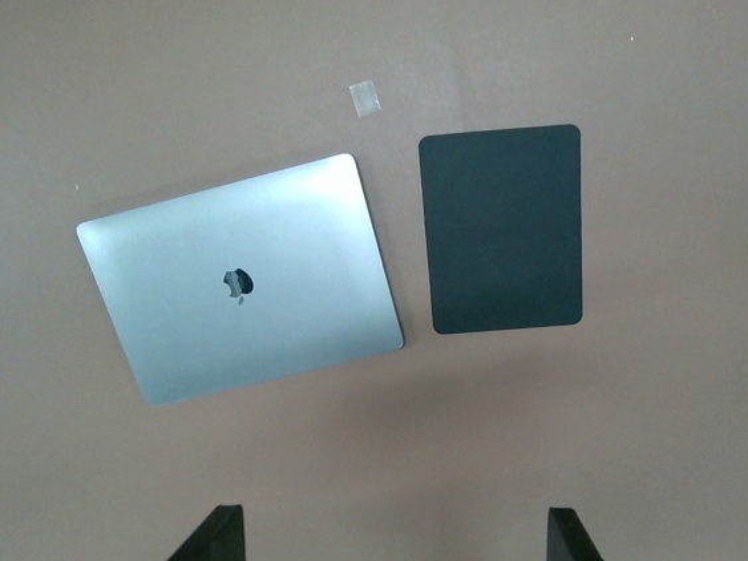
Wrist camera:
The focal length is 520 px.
<question>What's the end-effector-frame vertical offset between the gripper's line and the closed silver laptop at (241, 277)?</question>
<answer>7.9 centimeters up.</answer>
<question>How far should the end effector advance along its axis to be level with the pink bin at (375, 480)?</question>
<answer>Pink bin not visible.</answer>
